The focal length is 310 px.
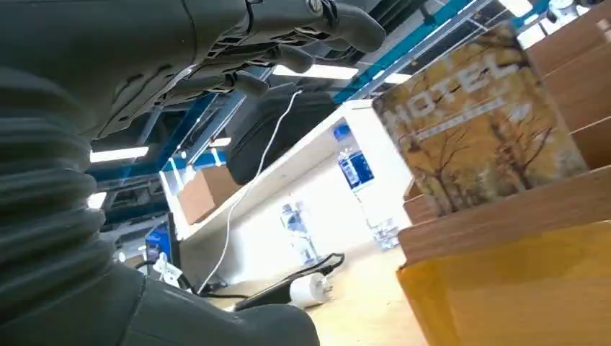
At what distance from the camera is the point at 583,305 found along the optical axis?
9.7cm

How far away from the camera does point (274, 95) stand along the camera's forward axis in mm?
630

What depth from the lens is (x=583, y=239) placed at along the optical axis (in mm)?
95

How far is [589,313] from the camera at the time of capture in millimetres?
96

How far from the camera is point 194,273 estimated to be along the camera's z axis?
1144mm

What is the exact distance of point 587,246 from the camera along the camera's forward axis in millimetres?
95
